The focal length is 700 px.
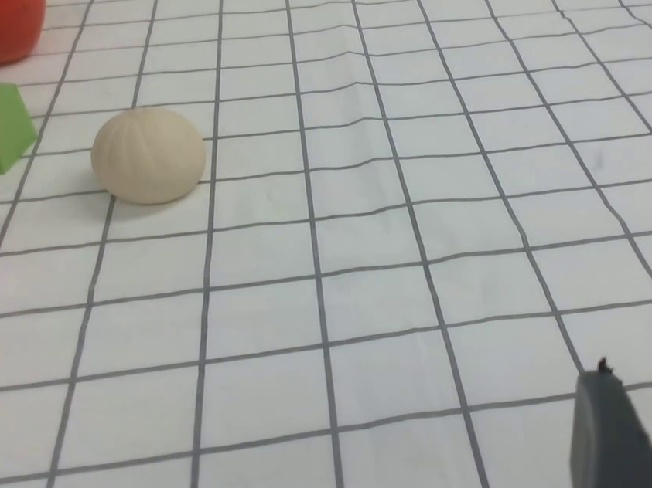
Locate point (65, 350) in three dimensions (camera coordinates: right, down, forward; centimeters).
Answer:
(-10.3, 4.3, 29.3)

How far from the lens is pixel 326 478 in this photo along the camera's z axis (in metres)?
0.237

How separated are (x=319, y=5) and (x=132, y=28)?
0.432 feet

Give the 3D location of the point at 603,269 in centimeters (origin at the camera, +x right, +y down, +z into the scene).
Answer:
(12.1, 1.1, 29.6)

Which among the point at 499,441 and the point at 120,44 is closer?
the point at 499,441

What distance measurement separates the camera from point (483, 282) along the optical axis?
11.70 inches

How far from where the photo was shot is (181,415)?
0.263 m

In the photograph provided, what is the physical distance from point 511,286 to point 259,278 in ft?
0.362

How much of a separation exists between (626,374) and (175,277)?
0.634 ft

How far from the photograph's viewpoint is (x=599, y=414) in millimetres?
93

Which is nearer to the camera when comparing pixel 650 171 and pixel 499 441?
pixel 499 441

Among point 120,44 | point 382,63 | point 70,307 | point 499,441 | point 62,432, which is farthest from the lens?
point 120,44

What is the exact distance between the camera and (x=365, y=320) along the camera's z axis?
11.34 inches

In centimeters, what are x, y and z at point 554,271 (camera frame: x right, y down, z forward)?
(10.0, 1.2, 29.8)

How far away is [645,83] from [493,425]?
0.262m

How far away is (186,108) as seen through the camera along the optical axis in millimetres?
426

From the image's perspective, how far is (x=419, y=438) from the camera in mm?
245

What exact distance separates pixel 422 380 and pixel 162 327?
0.362ft

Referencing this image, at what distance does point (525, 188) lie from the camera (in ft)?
1.122

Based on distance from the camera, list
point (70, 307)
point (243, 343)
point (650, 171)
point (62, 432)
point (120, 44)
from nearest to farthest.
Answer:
point (62, 432)
point (243, 343)
point (70, 307)
point (650, 171)
point (120, 44)

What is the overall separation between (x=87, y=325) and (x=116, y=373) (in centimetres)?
3.1

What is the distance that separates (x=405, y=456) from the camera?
239 millimetres

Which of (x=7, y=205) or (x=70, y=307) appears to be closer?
(x=70, y=307)
